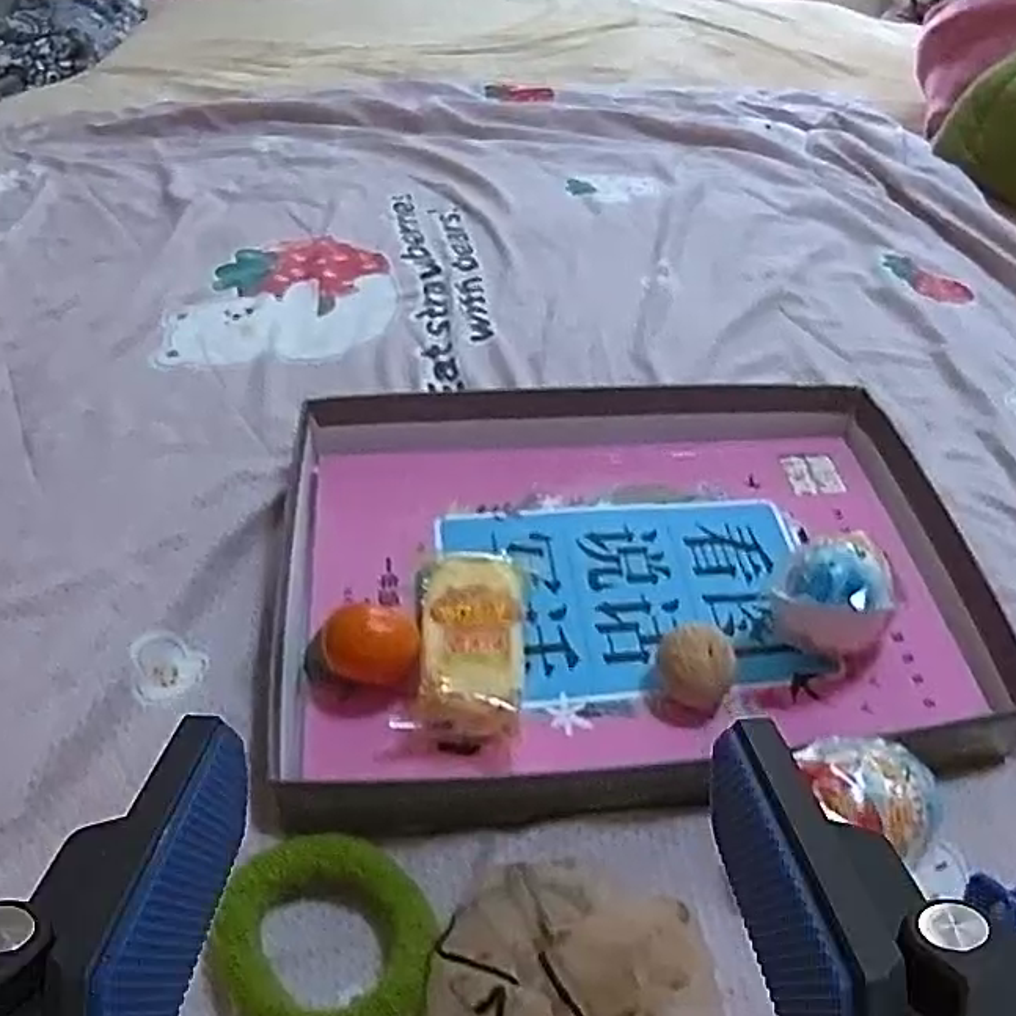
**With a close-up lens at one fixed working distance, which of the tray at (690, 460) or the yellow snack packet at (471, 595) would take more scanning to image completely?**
the tray

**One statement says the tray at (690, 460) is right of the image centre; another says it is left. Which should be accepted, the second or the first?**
the first

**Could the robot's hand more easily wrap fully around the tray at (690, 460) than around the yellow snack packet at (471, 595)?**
no

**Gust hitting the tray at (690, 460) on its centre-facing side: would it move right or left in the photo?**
right

